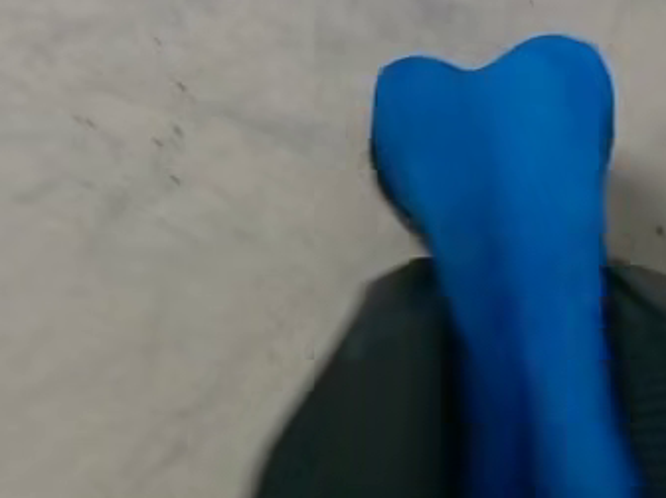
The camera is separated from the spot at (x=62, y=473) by eleven centimetres.
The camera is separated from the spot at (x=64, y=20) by sixteen centimetres.
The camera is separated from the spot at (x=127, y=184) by thirteen centimetres.
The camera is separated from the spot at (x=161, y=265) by thirteen centimetres.
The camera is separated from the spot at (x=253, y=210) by thirteen centimetres.
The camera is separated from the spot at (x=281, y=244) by thirteen centimetres.
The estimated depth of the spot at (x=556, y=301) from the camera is eight centimetres.
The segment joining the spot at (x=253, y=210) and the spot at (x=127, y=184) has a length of two centimetres.
